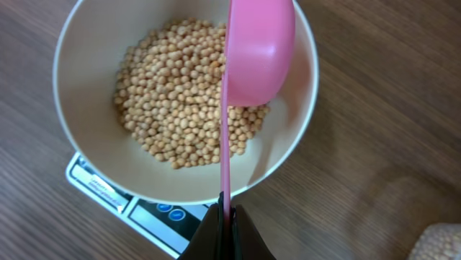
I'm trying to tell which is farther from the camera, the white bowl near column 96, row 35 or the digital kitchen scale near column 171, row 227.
The digital kitchen scale is further away.
